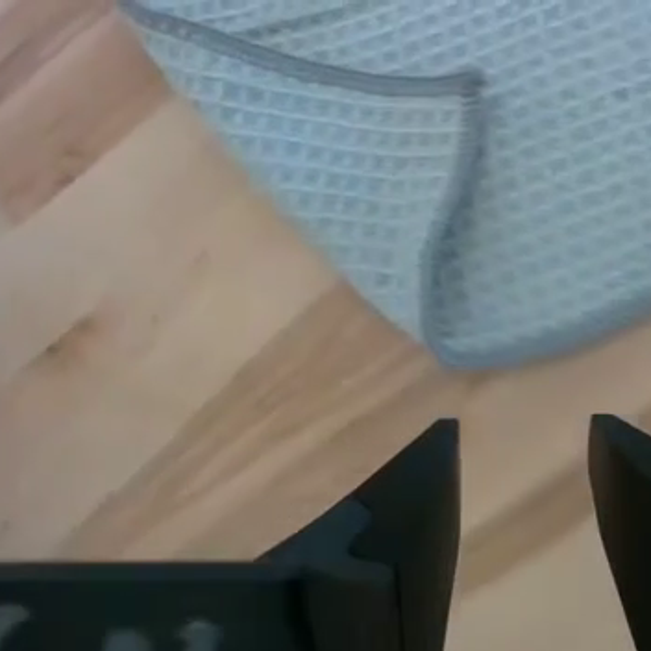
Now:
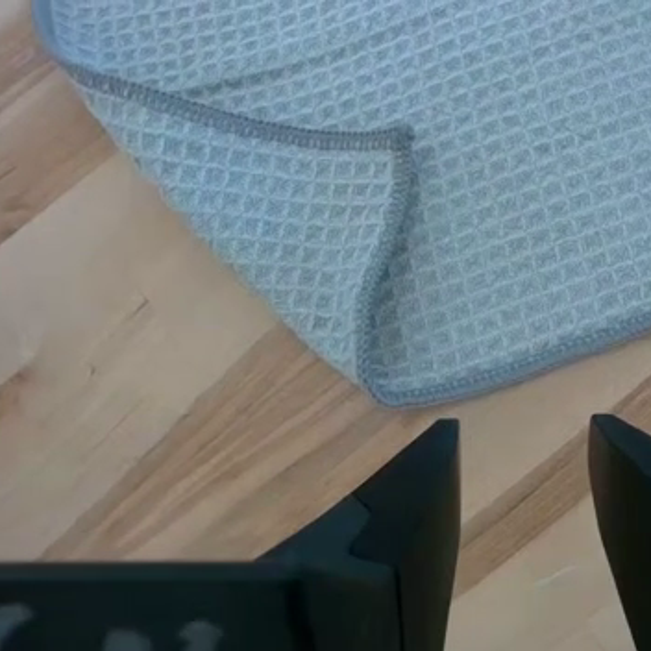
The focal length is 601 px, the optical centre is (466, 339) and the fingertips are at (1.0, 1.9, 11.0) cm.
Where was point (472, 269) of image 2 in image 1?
[542, 224]
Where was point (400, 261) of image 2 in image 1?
[465, 216]
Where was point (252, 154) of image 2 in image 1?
[314, 100]
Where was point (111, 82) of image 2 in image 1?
[169, 21]
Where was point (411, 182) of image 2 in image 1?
[479, 131]
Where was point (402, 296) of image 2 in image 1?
[467, 253]
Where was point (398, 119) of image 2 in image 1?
[468, 63]
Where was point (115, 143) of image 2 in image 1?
[173, 87]
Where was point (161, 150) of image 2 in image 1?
[221, 95]
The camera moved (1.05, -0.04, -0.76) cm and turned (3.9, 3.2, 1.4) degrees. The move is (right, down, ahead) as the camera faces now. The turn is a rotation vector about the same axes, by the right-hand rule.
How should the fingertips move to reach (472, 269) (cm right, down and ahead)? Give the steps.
Match in image 1: (542, 224)
Lens distortion: small
Corrected for the turn = (542, 224) rotated by (-3.9, -3.2, -1.4) degrees = (505, 265)
Shift in x = 505 - 472 = 33 px
Pixels from centre = 505 - 466 = 39 px
Depth = (focal length * move right - pixels from centre * move ahead) / shift = (601 * 1.05 - 39 * (-0.76)) / 33 = (631.05 - (-29.64)) / 33 = 660.69 / 33 = 20.0 cm
Right of the camera = (x - centre x) * depth / focal length = (472 - 466) * 20.0 / 601 = 0.2 cm
Down from the camera = (y - centre y) * depth / focal length = (269 - 339) * 20.0 / 601 = -2.3 cm
Offset = (right, down, depth) - fingertips = (0.2, -2.3, 20.0) - (1.0, 1.9, 11.0) = (-0.8, -4.2, 9.0) cm
Would closing now pinch that exact spot? no
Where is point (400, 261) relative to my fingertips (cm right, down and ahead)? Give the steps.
Match in image 1: (465, 216)
Lens distortion: small
Corrected for the turn = (465, 216) rotated by (-3.9, -3.2, -1.4) degrees = (429, 258)
Shift in x = 429 - 400 = 29 px
Pixels from centre = 429 - 466 = -37 px
Depth = (focal length * move right - pixels from centre * move ahead) / shift = (601 * 1.05 - (-37) * (-0.76)) / 29 = (631.05 - 28.12) / 29 = 602.93 / 29 = 20.8 cm
Right of the camera = (x - centre x) * depth / focal length = (400 - 466) * 20.8 / 601 = -2.3 cm
Down from the camera = (y - centre y) * depth / focal length = (261 - 339) * 20.8 / 601 = -2.7 cm
Offset = (right, down, depth) - fingertips = (-2.3, -2.7, 20.8) - (1.0, 1.9, 11.0) = (-3.3, -4.6, 9.8) cm
Would closing now pinch that exact spot? no
